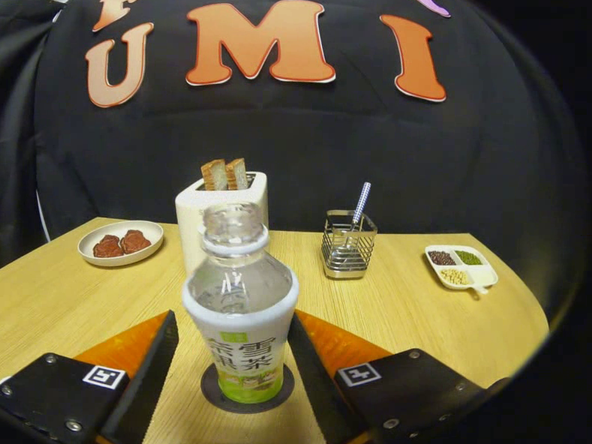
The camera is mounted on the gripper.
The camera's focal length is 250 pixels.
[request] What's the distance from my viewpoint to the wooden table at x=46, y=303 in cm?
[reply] 23.1 centimeters
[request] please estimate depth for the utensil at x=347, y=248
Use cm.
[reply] 41.3 centimeters
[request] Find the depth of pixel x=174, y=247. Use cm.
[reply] 45.6 centimeters
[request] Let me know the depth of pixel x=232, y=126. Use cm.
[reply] 50.4 centimeters
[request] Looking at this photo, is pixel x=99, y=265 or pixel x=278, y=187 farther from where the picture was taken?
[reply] pixel x=278, y=187
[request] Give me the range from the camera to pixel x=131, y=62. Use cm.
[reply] 42.7 centimeters
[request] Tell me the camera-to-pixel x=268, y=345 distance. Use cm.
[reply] 11.3 centimeters
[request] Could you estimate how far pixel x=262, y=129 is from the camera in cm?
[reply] 50.5 centimeters
